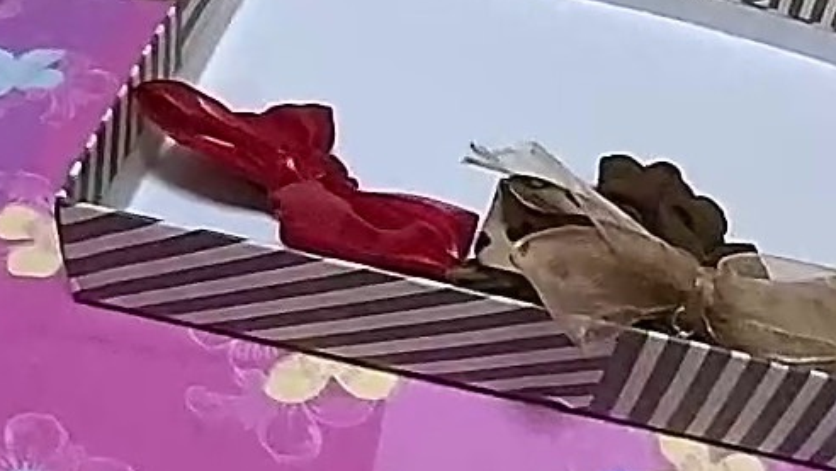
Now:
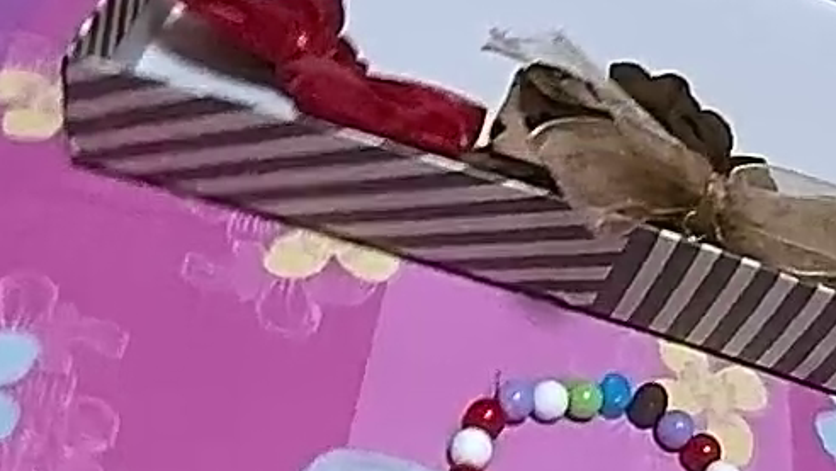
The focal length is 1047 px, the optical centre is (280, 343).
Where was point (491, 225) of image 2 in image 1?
[481, 338]
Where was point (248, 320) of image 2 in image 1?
[252, 448]
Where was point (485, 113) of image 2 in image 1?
[474, 222]
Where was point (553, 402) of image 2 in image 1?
out of view
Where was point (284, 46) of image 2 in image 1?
[274, 170]
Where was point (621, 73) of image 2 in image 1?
[611, 168]
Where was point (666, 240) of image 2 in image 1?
[655, 341]
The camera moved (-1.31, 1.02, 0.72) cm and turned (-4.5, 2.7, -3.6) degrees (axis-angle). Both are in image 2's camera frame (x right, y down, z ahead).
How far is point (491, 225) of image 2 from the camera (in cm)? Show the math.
Match in image 1: (481, 338)
Lens distortion: small
Corrected for the turn = (481, 338) rotated by (4.5, -2.7, 3.6) degrees = (433, 267)
Shift in x = 433 - 491 = -58 px
Pixels from centre = 433 - 280 = 153 px
Depth = (focal length · move right - pixels from centre · move ahead) / shift = (1047 · (-1.31) - 153 · 0.72) / (-58) = (-1371.57 - 110.16) / (-58) = -1481.73 / (-58) = 25.5 cm
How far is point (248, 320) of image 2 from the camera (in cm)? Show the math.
Match in image 1: (252, 448)
Lens distortion: small
Corrected for the turn = (252, 448) rotated by (4.5, -2.7, 3.6) degrees = (199, 362)
Shift in x = 199 - 248 = -49 px
Pixels from centre = 199 - 280 = -81 px
Depth = (focal length · move right - pixels from centre · move ahead) / shift = (1047 · (-1.31) - (-81) · 0.72) / (-49) = (-1371.57 - (-58.32)) / (-49) = -1313.25 / (-49) = 26.8 cm
